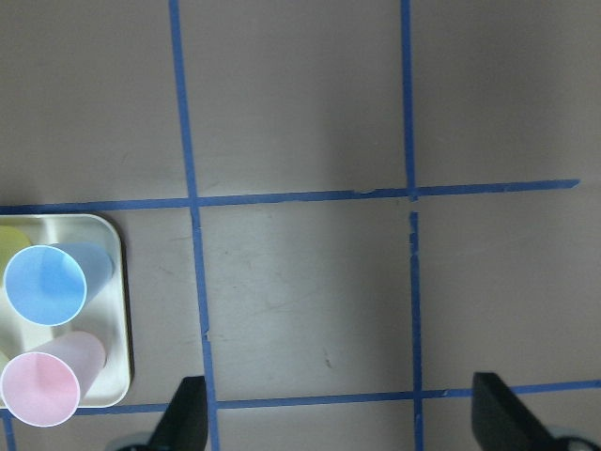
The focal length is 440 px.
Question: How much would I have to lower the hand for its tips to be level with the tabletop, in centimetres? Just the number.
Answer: 32.9

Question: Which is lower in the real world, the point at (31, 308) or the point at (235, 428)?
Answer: point at (235, 428)

